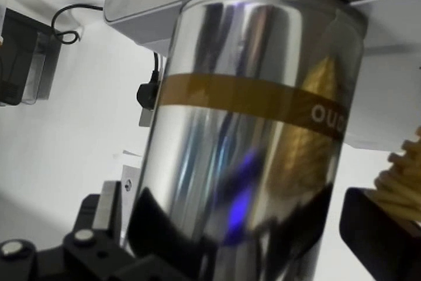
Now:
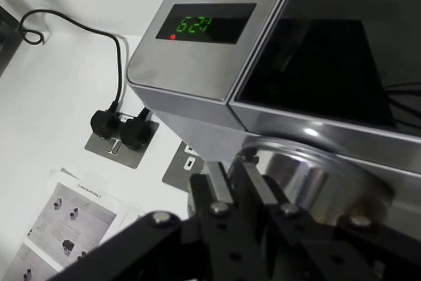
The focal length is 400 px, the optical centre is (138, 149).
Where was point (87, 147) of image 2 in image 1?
[140, 123]
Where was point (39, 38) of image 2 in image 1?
[74, 36]
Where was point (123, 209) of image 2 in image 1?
hidden
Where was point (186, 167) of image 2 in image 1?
hidden
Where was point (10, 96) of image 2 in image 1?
[64, 99]
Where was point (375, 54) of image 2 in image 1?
out of view
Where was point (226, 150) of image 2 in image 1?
hidden
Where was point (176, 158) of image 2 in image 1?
hidden
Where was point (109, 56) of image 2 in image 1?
hidden
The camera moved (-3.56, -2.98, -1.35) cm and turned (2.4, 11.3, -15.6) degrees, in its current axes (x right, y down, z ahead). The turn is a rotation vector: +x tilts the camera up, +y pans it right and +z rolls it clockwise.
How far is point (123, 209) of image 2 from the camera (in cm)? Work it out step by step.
In image 1: hidden, so can't triangulate
Depth by eye ≈ 62.5 cm
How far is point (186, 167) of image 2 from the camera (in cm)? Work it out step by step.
In image 1: hidden, so can't triangulate
Depth by eye ≈ 58.7 cm
